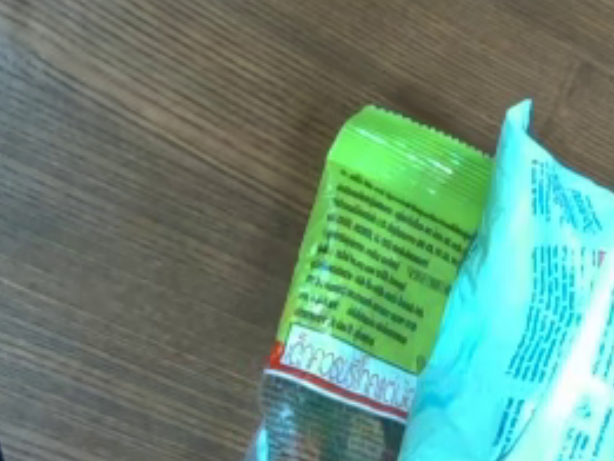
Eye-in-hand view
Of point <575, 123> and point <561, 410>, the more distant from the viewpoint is point <575, 123>.
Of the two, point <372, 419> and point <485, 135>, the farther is point <485, 135>.
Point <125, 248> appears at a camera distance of 23.1 cm.
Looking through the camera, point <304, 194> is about 24.2 cm away.
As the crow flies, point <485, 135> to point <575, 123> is 3.6 cm.
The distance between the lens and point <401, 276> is 22.5 cm.
